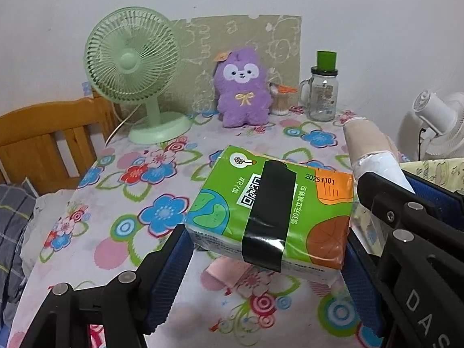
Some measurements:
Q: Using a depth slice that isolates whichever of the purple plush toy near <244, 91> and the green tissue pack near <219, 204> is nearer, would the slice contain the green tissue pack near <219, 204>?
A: yes
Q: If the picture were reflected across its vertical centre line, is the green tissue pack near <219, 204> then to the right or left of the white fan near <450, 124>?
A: right
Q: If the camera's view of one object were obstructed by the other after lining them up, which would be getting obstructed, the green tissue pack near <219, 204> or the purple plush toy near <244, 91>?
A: the purple plush toy
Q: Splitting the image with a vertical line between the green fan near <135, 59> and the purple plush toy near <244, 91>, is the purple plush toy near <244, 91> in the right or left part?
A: right
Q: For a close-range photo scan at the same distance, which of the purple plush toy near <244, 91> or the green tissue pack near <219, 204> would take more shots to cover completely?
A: the purple plush toy
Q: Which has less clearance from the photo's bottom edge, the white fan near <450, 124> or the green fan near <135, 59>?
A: the white fan
